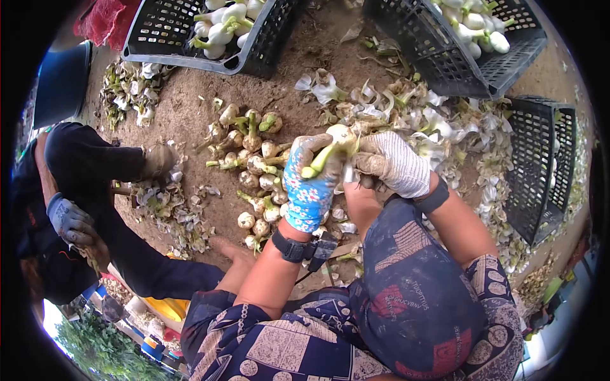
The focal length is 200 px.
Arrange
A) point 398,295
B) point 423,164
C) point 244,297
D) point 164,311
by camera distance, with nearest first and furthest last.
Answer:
point 398,295
point 423,164
point 244,297
point 164,311

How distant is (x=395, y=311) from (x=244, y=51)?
35.7cm

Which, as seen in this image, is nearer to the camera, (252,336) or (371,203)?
(252,336)

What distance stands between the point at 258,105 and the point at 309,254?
0.37 metres

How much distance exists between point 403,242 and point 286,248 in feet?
0.54

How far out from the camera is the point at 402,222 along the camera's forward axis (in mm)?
234

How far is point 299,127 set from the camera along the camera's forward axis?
46.1 cm

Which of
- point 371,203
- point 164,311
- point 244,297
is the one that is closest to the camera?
point 244,297

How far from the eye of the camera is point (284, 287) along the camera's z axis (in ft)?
0.95

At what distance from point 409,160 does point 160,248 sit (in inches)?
43.07

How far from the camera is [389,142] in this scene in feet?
0.72

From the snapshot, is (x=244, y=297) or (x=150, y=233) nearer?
(x=244, y=297)

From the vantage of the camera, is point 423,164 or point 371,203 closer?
point 423,164

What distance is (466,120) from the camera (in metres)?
0.36

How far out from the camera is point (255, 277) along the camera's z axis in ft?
0.94

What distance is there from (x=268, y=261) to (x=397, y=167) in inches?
8.92

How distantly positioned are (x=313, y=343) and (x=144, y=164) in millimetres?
677

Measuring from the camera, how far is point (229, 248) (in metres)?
0.60

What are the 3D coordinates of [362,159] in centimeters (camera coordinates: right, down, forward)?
(6.5, -4.0, 22.6)

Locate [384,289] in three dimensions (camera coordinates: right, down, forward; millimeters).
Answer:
(83, 105, 182)

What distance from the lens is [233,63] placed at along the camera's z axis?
0.692 feet

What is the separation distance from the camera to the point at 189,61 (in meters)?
0.20

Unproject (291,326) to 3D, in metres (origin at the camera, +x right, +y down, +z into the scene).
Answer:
(-0.021, 0.165, 0.199)
